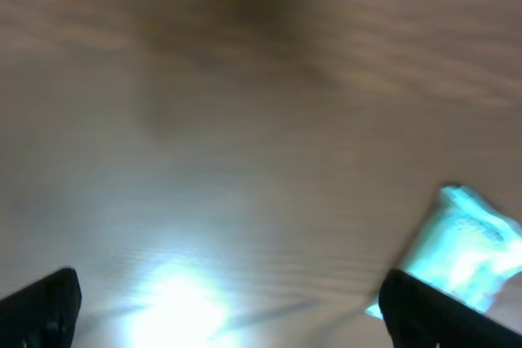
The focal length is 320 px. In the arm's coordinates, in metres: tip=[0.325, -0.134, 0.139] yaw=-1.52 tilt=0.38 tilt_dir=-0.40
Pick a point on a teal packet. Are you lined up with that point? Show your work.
Teal packet: at (473, 247)
Going straight down, the gripper lands at: (194, 196)
Gap right in the picture ~ 0.240 m
Gap up in the picture ~ -0.047 m
Picture right, in the arm's axes = (cos(yaw), sin(yaw)) = (cos(-1.52), sin(-1.52)) = (0.051, -0.999)
Picture up, in the arm's axes = (-sin(yaw), cos(yaw)) = (0.999, 0.051)
Move = gap right * picture right + gap up * picture up = 0.240 * (0.051, -0.999) + (-0.047) * (0.999, 0.051) = (-0.035, -0.242) m
New position = tip + move = (0.325, -0.134) + (-0.035, -0.242) = (0.290, -0.376) m
Distance to move = sqrt((-0.035)**2 + (-0.242)**2) = 0.245 m
Lined up (within 0.02 m)? 0.245 >= 0.02, so no
